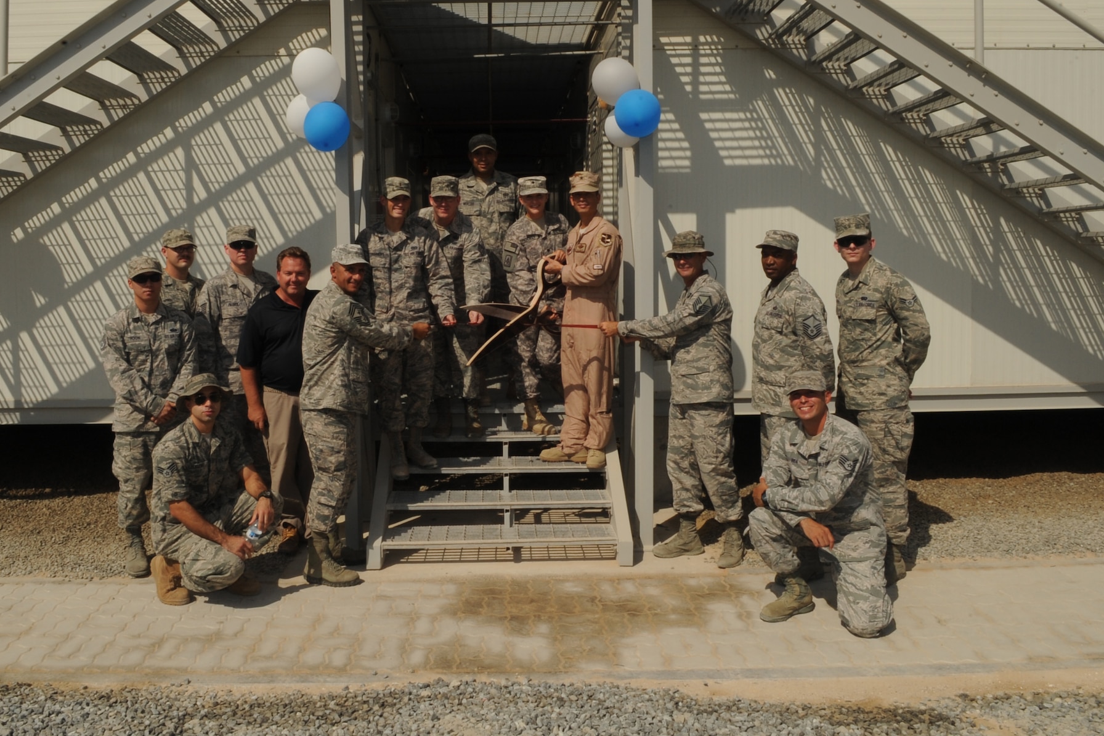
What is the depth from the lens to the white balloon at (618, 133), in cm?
569.9
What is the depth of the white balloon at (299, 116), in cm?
572.7
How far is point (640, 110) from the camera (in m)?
5.32
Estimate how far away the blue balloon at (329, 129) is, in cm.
528.1
